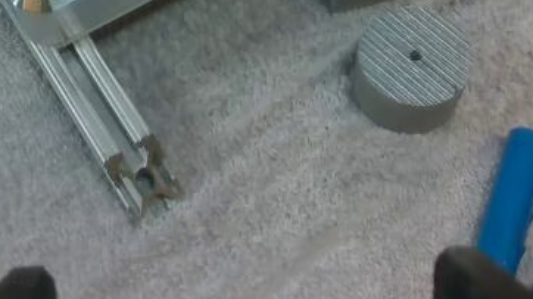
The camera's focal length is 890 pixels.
(1) Sweeping the gripper from the image's left edge toward its right edge, which object does it meet first, the blue cylinder at (514, 196) or the grey round disc?
Solution: the grey round disc
(2) Suppose the grey round disc gets towed away from the blue cylinder at (514, 196). Which side of the grey round disc is at the front, right or left?
Solution: left
